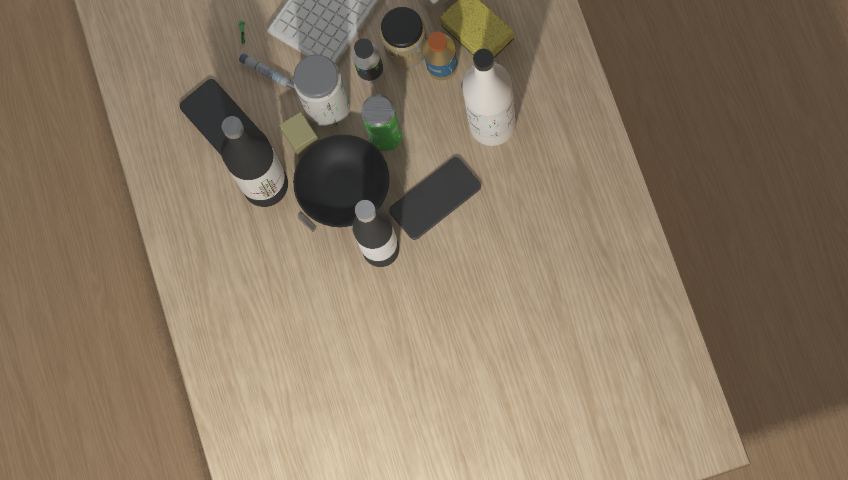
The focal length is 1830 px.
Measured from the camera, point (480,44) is 3.0 metres away.
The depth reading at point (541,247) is 2.9 metres.
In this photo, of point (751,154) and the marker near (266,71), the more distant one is point (751,154).
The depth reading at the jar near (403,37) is 2.9 metres.
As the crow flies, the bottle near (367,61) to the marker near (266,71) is 0.2 metres.
